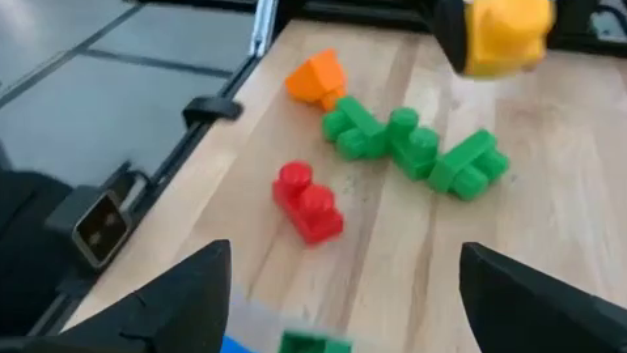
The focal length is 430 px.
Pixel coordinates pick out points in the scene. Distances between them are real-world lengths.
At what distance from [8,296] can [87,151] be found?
48.88 inches

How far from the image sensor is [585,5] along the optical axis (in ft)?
1.639

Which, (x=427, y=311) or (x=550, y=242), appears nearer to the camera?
(x=427, y=311)

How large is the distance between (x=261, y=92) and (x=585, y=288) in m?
0.354

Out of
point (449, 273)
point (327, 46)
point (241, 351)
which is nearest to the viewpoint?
point (241, 351)

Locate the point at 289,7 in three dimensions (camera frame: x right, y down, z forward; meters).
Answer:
(-0.033, -0.232, 0.582)

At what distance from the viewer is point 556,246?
0.322 m

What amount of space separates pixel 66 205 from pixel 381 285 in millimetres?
226

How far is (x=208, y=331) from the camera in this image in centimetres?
8.5

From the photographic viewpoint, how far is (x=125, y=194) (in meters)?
0.334

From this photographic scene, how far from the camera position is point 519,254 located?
316 mm

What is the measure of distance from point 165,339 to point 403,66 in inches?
19.28

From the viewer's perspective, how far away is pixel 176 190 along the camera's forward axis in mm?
368

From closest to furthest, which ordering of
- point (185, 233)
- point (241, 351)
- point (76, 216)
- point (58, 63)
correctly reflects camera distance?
point (241, 351)
point (76, 216)
point (185, 233)
point (58, 63)

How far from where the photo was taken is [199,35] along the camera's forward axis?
2313mm

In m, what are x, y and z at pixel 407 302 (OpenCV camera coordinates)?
(0.065, 0.087, 0.290)

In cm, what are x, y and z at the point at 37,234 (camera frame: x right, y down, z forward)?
(-38.1, 8.0, 57.0)

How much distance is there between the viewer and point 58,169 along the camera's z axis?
1.566 metres

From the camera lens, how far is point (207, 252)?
95 mm

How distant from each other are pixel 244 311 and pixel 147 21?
8.381 ft

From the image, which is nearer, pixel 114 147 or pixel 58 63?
pixel 114 147

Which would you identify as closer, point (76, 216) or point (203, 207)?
point (76, 216)
